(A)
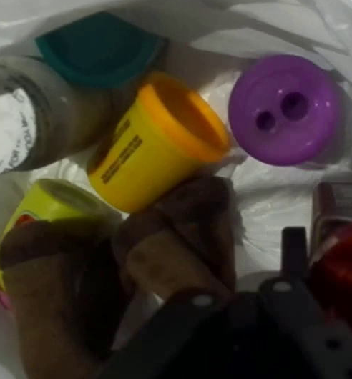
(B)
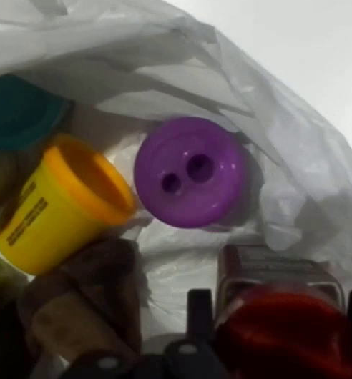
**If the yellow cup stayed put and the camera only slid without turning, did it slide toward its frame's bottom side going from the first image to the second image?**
no

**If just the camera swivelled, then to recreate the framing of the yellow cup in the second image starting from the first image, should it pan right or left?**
right

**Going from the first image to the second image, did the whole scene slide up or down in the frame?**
down

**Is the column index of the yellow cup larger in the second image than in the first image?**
no

